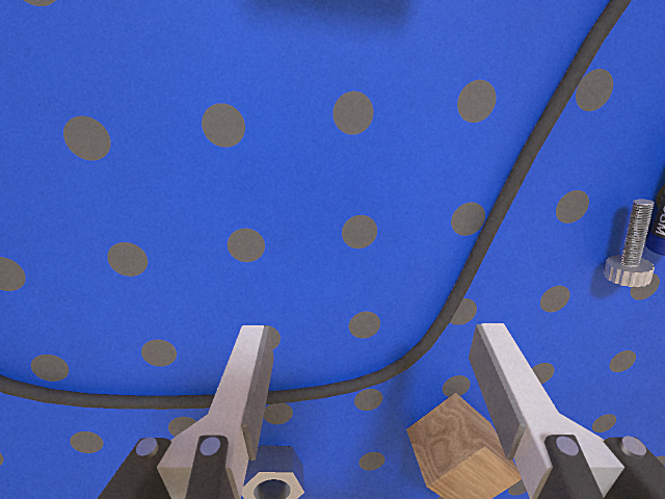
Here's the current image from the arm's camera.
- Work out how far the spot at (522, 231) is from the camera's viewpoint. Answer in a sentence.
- Looking through the camera, the spot at (522, 231) is about 7.3 inches away.
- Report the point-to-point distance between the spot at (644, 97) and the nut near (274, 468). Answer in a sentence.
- Taking depth into account, the spot at (644, 97) and the nut near (274, 468) are 10.0 inches apart.
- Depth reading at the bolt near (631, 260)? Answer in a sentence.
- In camera coordinates, the bolt near (631, 260) has a depth of 7.3 inches.
